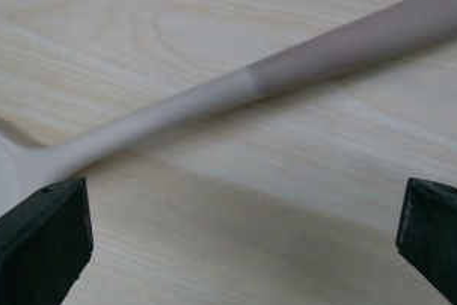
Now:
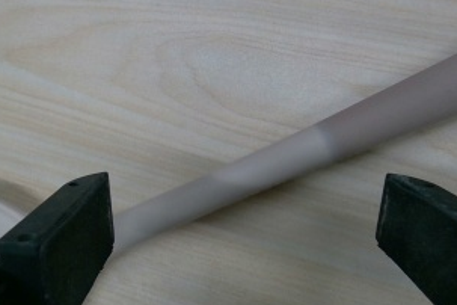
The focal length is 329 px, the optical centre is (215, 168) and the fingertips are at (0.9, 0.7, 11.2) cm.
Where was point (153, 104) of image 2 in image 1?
[124, 57]
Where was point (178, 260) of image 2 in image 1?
[131, 183]
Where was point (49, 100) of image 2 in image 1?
[39, 52]
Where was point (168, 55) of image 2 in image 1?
[140, 19]
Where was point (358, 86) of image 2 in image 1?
[288, 45]
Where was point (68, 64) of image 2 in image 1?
[59, 24]
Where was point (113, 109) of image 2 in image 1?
[92, 60]
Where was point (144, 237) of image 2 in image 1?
[96, 160]
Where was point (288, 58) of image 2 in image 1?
[236, 22]
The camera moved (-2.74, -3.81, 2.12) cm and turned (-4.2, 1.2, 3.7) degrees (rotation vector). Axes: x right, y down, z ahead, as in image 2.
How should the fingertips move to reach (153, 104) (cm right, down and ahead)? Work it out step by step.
Match in image 1: (124, 57)
Lens distortion: small
Corrected for the turn = (124, 57) rotated by (4.2, -1.2, -3.7) degrees = (106, 35)
Parallax in y = 35 - 104 = -69 px
Pixels from centre = 35 - 168 = -133 px
Depth = (focal length * move down - pixels from centre * move ahead) / parallax = (329 * (-3.81) - (-133) * 2.12) / (-69) = (-1253.49 - (-281.96)) / (-69) = -971.53 / (-69) = 14.1 cm
Right of the camera = (x - centre x) * depth / focal length = (153 - 215) * 14.1 / 329 = -2.7 cm
Down from the camera = (y - centre y) * depth / focal length = (104 - 168) * 14.1 / 329 = -2.7 cm
From the fingertips = (right, down, depth) - fingertips = (-2.7, -2.7, 14.1) - (0.9, 0.7, 11.2) = (-3.6, -3.4, 2.9) cm
Between the fingers? no
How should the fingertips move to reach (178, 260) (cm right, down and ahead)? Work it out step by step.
Match in image 1: (131, 183)
Lens distortion: small
Corrected for the turn = (131, 183) rotated by (4.2, -1.2, -3.7) degrees = (124, 165)
Parallax in y = 165 - 260 = -95 px
Pixels from centre = 165 - 168 = -3 px
Depth = (focal length * move down - pixels from centre * move ahead) / parallax = (329 * (-3.81) - (-3) * 2.12) / (-95) = (-1253.49 - (-6.36)) / (-95) = -1247.13 / (-95) = 13.1 cm
Right of the camera = (x - centre x) * depth / focal length = (178 - 215) * 13.1 / 329 = -1.5 cm
Down from the camera = (y - centre y) * depth / focal length = (260 - 168) * 13.1 / 329 = 3.7 cm
From the fingertips = (right, down, depth) - fingertips = (-1.5, 3.7, 13.1) - (0.9, 0.7, 11.2) = (-2.4, 3.0, 1.9) cm
Between the fingers? no
